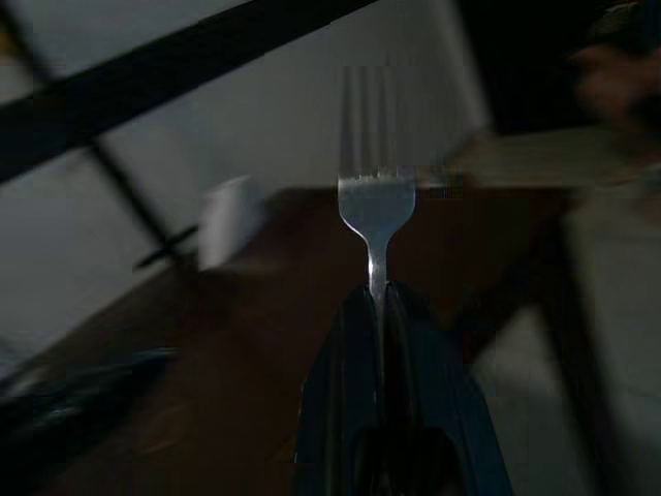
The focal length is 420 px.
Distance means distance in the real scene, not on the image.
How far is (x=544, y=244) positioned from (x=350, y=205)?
0.292 m

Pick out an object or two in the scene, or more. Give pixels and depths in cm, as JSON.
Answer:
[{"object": "silver fork", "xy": [376, 213], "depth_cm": 12.8}]

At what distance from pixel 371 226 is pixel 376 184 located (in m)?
0.014

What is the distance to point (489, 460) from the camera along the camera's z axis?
0.065 metres

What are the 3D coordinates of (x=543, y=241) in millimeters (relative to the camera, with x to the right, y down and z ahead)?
(183, -1, 363)

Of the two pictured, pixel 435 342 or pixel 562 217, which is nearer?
pixel 435 342

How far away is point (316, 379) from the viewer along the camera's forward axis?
0.081 m

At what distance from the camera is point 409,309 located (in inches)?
3.44

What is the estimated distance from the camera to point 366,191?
0.432ft

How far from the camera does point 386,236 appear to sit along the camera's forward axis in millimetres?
133

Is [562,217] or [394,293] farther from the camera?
[562,217]

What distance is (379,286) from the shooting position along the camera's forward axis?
0.398 ft

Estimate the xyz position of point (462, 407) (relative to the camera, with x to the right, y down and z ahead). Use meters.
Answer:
(0.022, 0.027, 0.070)

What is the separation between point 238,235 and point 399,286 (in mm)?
636

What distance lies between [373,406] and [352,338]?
16 millimetres

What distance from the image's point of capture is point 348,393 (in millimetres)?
76

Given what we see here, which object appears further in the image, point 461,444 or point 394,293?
point 394,293

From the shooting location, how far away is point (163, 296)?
698 millimetres
